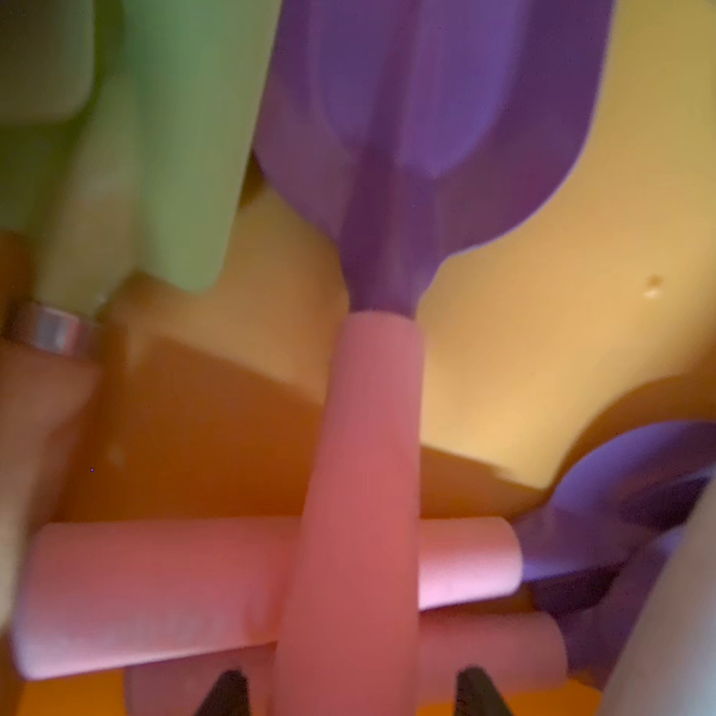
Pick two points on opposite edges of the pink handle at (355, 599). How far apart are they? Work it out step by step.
True size ~ 1.9 cm
Opposite edges: (287, 593), (416, 605)
Size in pixels = sqrt((416 - 287)**2 + (605 - 593)**2) = 130 px
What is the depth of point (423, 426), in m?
0.12
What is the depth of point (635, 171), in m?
0.11
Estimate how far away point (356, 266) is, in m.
0.09
